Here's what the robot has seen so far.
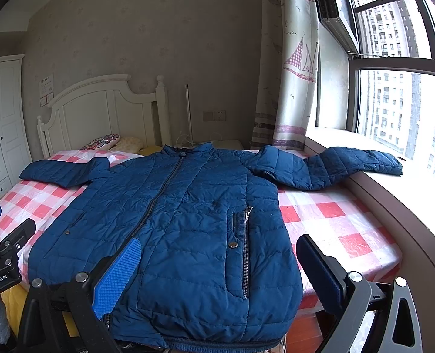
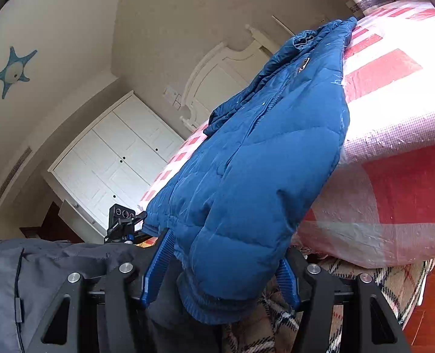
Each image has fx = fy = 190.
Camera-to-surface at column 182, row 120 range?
2.321 m.
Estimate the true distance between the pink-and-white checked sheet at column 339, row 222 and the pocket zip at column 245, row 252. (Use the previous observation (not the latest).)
0.220 m.
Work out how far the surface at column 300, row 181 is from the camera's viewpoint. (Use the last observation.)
0.074 m.
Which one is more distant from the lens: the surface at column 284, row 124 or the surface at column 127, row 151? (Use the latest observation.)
The surface at column 127, row 151.
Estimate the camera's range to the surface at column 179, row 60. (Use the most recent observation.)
1.611 m.
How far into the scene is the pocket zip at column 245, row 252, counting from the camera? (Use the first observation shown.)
0.235 m.
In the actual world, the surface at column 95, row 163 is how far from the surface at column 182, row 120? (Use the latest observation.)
1.287 m.
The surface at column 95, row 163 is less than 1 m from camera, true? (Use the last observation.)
No.
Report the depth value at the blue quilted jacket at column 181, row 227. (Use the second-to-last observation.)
0.276 m.
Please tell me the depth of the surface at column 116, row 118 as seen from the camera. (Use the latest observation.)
2.313 m.
